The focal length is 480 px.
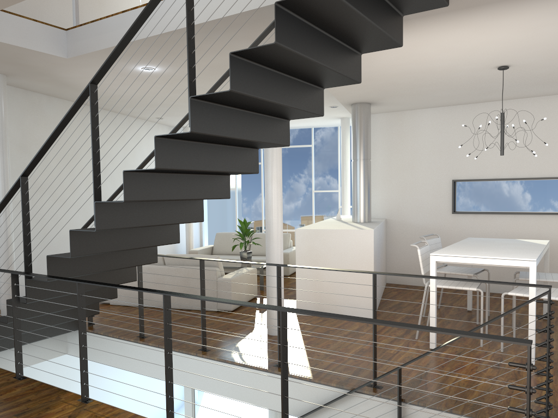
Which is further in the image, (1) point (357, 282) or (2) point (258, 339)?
(1) point (357, 282)

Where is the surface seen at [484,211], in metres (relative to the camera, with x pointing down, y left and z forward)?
(-0.12, -2.41, 5.68)

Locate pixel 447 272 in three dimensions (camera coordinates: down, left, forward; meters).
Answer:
(0.47, -1.54, 4.44)

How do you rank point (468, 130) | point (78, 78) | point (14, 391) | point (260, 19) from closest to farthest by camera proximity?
1. point (14, 391)
2. point (260, 19)
3. point (78, 78)
4. point (468, 130)

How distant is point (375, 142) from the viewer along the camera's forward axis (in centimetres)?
627

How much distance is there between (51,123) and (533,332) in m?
5.52

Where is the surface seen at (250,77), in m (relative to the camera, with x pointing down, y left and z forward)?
(-0.69, 0.13, 2.30)

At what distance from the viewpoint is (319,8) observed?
82.5 inches

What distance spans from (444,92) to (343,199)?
3.21 m

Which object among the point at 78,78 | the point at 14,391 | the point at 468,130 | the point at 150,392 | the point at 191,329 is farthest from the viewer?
the point at 150,392

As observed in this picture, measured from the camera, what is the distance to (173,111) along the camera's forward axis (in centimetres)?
706

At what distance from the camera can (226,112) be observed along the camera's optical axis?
2.54 metres

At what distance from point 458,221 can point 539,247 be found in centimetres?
191

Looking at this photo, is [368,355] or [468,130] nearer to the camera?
[368,355]

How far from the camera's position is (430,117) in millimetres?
5877

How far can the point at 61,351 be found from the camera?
4.45 metres

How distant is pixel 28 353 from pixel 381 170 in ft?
14.6

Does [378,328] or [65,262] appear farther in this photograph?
[378,328]

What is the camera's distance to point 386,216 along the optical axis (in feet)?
20.5

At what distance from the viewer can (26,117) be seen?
215 inches

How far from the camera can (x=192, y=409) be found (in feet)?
15.9

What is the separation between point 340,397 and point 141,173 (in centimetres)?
177

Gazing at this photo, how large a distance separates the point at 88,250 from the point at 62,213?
342 cm
